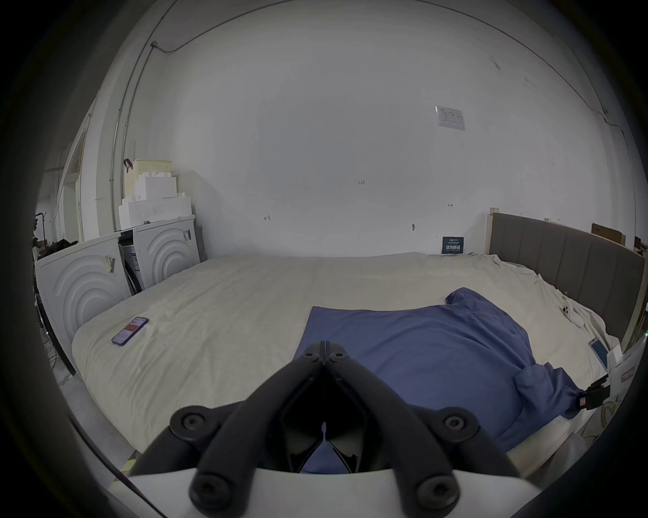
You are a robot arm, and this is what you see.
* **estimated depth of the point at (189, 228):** 116 cm
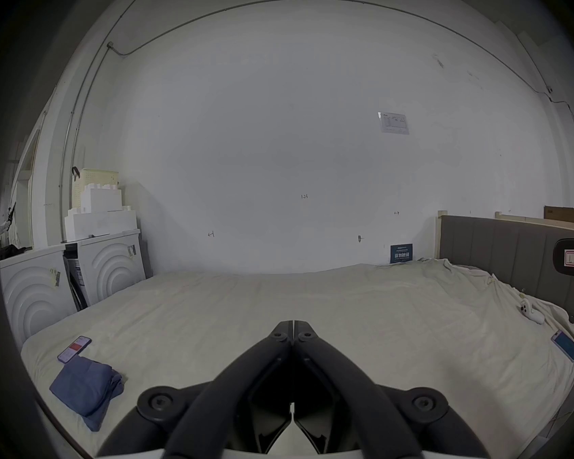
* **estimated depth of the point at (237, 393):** 5 cm
